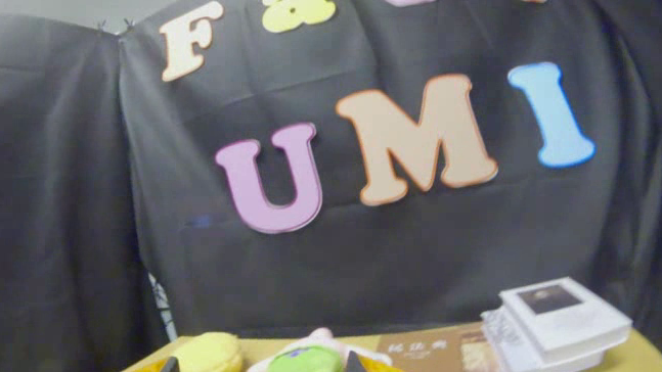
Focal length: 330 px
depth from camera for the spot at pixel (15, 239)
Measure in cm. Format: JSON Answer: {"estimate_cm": 53.7}
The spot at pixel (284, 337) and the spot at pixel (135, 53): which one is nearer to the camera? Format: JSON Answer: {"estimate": "spot at pixel (284, 337)"}
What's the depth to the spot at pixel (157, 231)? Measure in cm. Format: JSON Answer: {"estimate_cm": 97.1}
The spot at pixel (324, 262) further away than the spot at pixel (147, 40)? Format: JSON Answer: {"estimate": false}
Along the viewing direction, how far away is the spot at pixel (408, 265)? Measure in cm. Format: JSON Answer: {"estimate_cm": 84.1}
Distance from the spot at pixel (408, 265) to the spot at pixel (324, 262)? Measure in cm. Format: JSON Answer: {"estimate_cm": 22.7}
